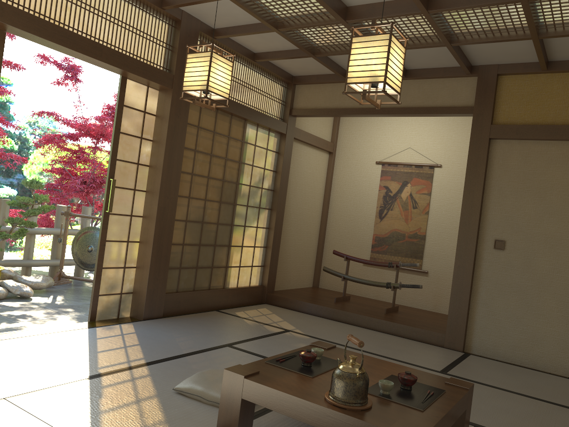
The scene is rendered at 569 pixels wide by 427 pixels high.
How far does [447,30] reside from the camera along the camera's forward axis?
4385mm

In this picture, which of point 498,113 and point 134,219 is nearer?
point 134,219

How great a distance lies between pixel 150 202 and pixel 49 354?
178 centimetres

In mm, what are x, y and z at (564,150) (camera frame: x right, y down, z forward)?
(2712, -606, 4777)

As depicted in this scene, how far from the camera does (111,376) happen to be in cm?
313

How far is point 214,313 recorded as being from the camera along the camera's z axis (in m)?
5.40

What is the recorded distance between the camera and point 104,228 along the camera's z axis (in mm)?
4464

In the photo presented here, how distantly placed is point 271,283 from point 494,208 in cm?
291

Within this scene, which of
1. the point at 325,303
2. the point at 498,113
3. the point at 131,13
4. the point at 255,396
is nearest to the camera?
the point at 255,396

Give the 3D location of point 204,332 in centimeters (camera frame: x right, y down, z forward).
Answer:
(-74, 109, 453)

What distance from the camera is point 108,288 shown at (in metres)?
4.58

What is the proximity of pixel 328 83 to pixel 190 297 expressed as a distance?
3136 millimetres

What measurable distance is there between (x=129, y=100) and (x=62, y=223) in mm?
3144

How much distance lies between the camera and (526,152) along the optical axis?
16.3 ft

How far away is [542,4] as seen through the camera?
373 cm

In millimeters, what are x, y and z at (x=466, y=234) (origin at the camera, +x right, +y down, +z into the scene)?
(1896, 217, 5134)

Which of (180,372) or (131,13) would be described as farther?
(131,13)

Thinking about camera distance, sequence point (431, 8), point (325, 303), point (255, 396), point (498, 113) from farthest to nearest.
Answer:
point (325, 303) > point (498, 113) > point (431, 8) > point (255, 396)

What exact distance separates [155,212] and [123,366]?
173cm

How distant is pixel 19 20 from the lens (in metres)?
3.47

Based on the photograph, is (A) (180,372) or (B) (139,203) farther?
(B) (139,203)

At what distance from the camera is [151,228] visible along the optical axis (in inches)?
186

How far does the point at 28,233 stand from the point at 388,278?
16.1ft
